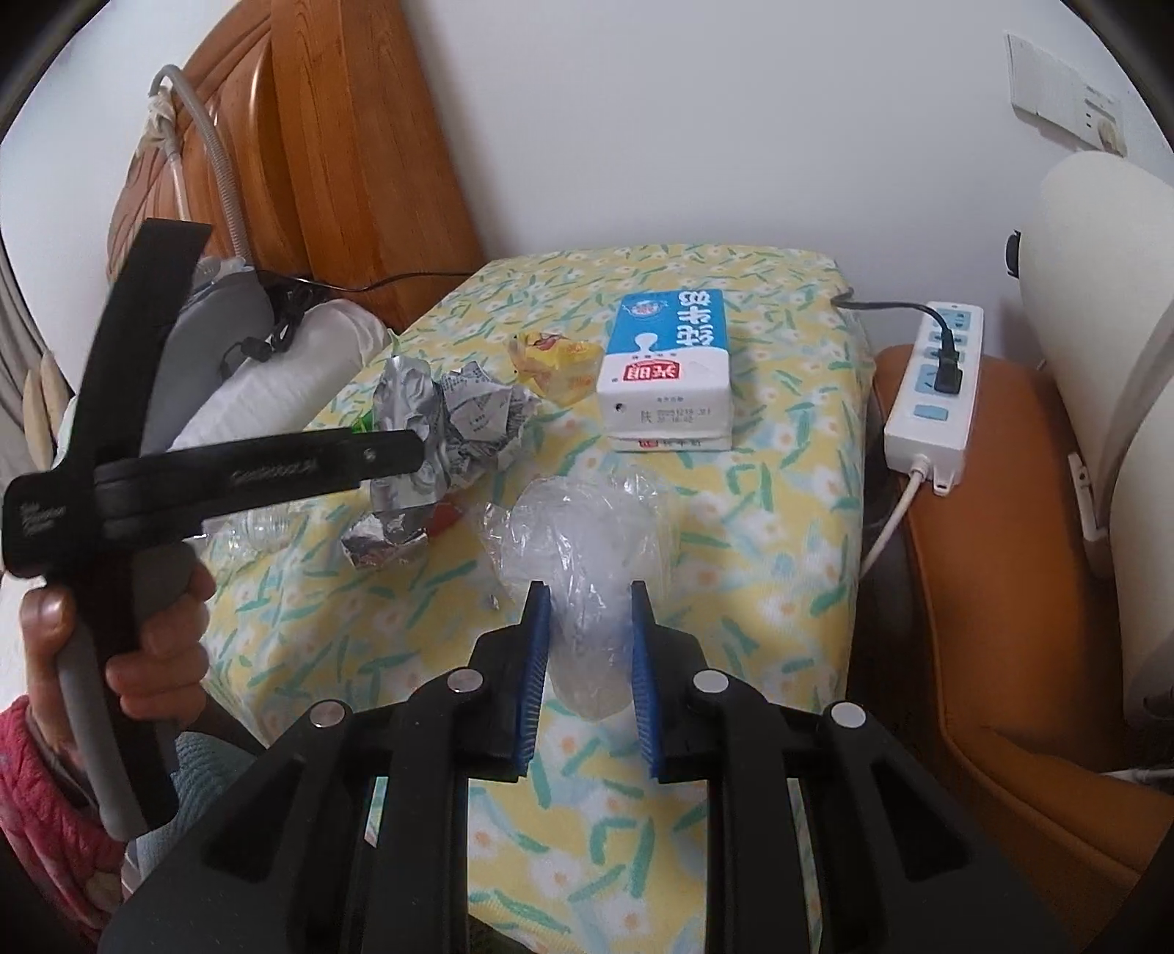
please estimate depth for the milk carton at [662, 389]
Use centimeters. 19.8 centimeters
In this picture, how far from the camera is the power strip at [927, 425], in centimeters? 22.0 centimeters
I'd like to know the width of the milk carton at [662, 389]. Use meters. 0.061 meters
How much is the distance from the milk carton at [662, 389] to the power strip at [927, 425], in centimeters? 17.8 centimeters
